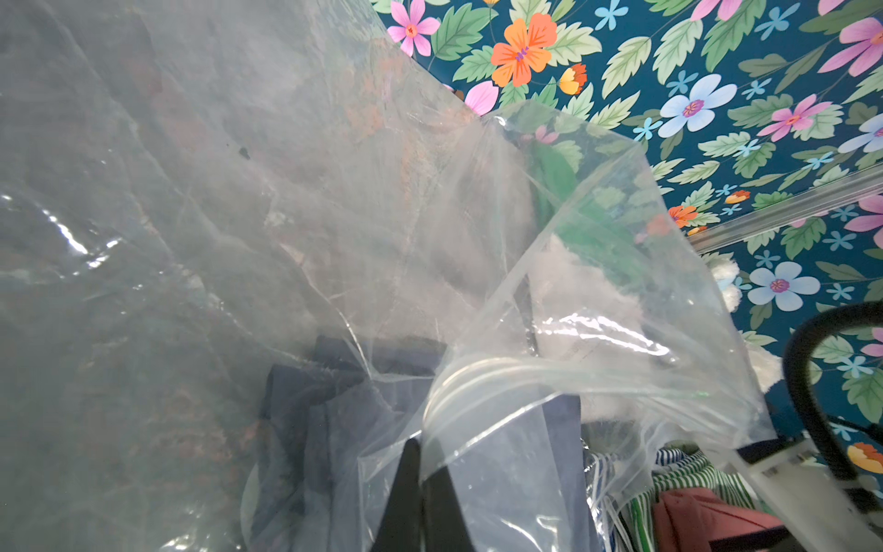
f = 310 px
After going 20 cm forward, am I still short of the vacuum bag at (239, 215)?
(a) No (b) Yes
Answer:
a
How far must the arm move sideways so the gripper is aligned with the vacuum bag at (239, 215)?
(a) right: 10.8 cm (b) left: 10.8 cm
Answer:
b
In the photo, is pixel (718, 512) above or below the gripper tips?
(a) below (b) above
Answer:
a
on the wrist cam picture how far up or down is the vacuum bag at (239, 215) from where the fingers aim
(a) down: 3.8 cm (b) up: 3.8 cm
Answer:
b
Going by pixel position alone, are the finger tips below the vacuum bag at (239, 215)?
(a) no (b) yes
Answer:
b
